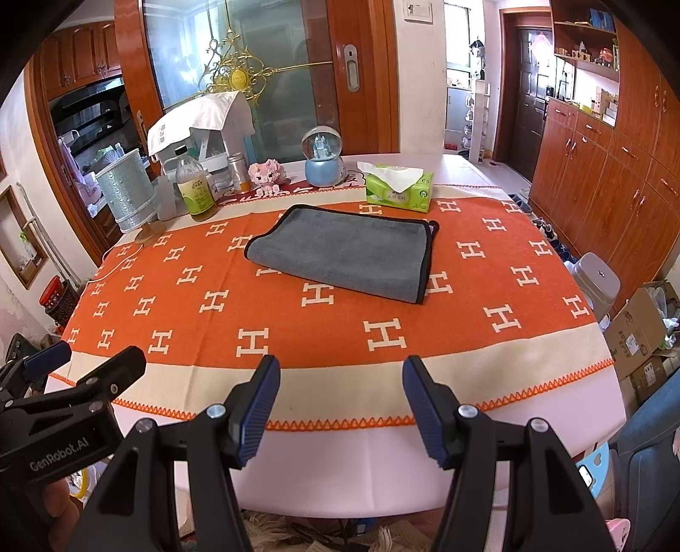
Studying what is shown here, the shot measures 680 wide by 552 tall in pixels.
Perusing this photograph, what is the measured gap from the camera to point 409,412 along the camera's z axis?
0.254 m

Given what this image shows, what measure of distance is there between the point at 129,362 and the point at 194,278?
0.368 m

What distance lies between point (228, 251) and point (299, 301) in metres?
0.211

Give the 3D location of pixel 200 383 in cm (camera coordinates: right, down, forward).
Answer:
(-18.6, 12.1, 29.4)

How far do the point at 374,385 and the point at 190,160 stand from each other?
60.0 cm

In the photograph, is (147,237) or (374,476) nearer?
(374,476)

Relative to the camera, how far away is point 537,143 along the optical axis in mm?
1836

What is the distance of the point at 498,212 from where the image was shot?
488 mm

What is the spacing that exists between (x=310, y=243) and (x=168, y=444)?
1.325 feet

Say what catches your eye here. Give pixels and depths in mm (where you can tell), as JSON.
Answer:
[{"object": "snow globe", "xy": [322, 156], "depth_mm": 566}, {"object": "bottle", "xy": [196, 191], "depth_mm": 512}, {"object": "pale blue bin", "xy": [126, 191]}, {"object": "green tissue box", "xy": [399, 187], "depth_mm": 455}, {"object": "pink toy", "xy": [266, 174], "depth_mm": 589}]

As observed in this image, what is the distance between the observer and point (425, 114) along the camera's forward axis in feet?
2.157

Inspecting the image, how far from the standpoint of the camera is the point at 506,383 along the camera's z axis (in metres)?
0.254

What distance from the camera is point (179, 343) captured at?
0.338m

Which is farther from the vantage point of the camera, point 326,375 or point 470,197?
point 470,197

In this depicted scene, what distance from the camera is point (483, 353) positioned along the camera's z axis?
28.7 cm

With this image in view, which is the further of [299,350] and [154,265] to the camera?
[154,265]

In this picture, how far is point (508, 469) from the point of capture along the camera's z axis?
0.186 meters

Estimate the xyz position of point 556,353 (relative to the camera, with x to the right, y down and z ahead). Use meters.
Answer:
(0.304, 0.086, 0.264)
